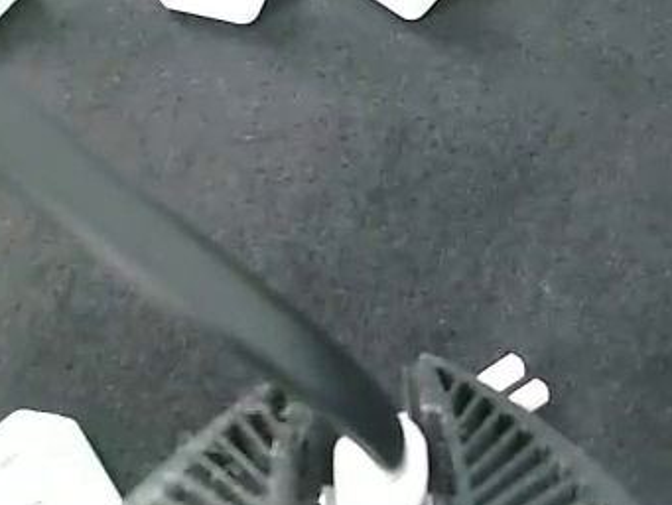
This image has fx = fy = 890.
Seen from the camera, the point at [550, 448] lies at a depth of 105mm.
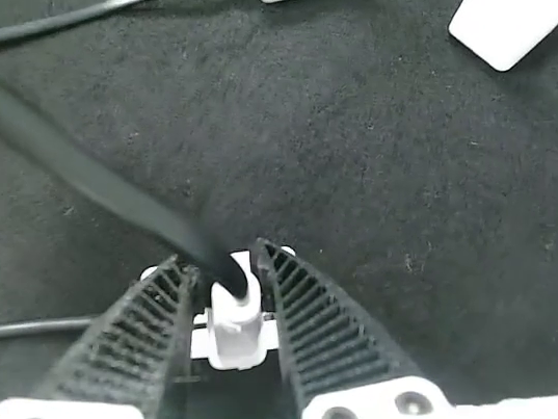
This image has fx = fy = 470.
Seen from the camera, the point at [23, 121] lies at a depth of 60mm.
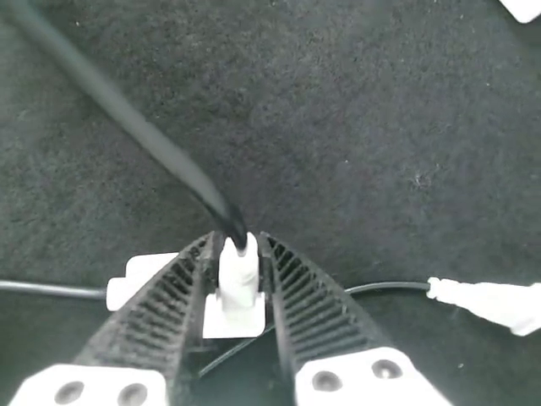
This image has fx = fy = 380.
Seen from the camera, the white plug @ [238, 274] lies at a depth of 118mm.
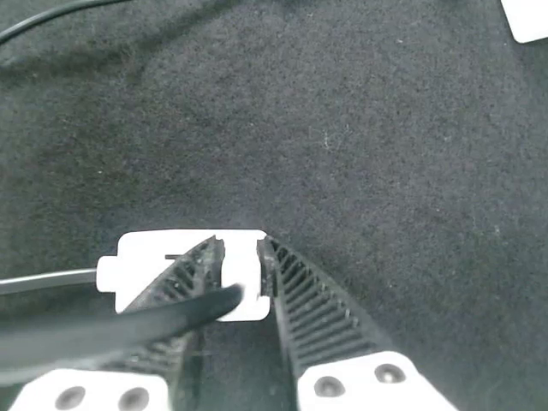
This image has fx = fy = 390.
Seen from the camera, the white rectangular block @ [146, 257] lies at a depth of 126mm.
